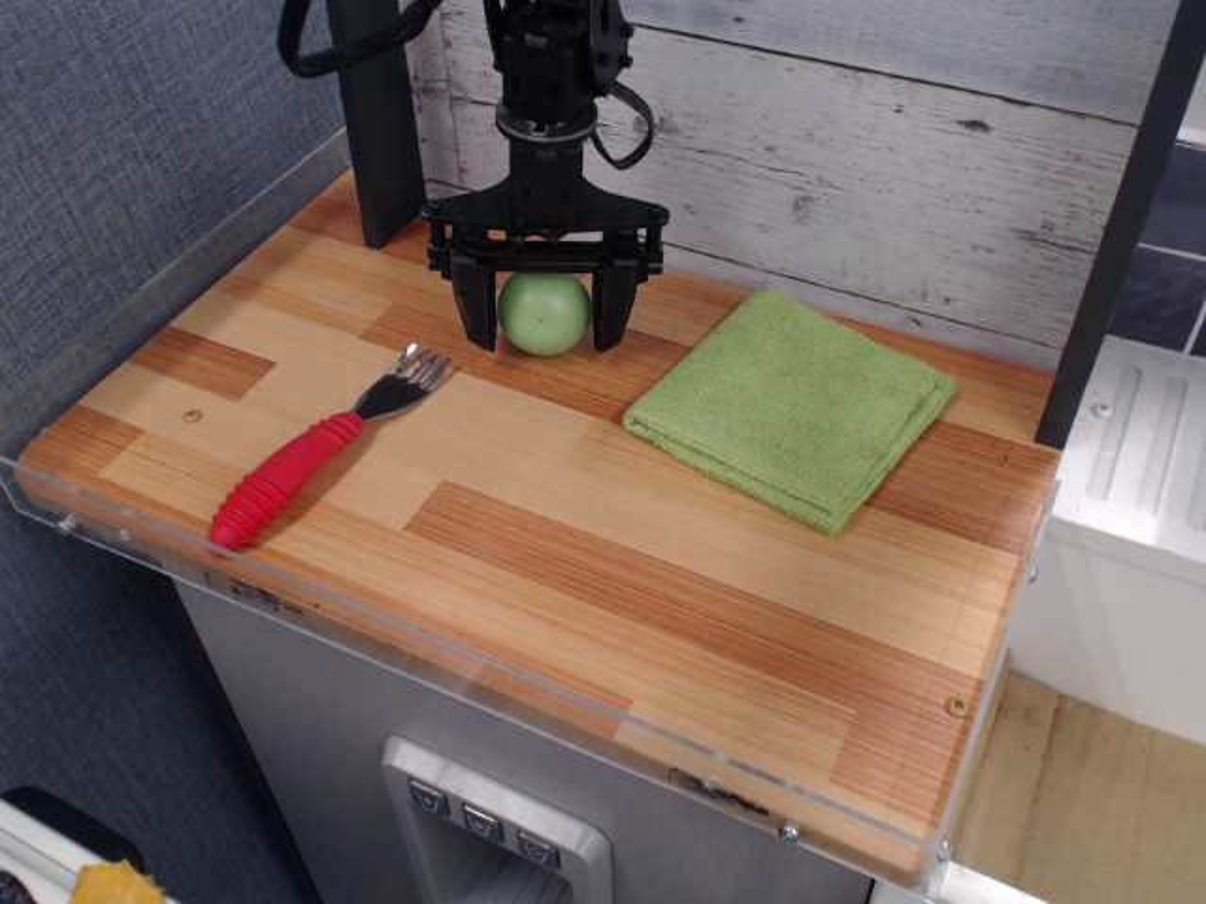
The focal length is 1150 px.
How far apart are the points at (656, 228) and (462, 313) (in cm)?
9.2
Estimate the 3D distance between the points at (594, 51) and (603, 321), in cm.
12.4
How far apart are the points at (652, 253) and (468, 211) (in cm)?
8.0
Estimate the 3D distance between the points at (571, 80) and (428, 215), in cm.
8.8
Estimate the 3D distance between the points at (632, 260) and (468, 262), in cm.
6.9
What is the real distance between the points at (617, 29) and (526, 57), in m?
0.04
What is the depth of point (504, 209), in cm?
47.7
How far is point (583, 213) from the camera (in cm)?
47.7
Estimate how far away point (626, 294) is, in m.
0.49
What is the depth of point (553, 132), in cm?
43.5
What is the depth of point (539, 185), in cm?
45.5
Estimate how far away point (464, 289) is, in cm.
48.7
